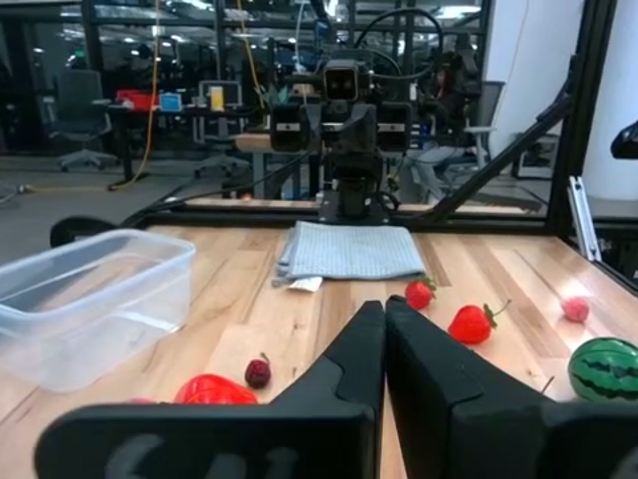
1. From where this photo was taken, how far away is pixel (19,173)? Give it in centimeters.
Around 475.3 cm.
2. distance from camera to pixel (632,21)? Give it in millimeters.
It's about 3740 mm away.
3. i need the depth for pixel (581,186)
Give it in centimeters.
Pixel (581,186) sits about 72.4 cm away.
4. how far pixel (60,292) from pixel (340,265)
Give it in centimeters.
I get 33.5 cm.
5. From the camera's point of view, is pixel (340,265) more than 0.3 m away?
yes
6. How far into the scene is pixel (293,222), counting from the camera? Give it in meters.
About 0.793 m from the camera.
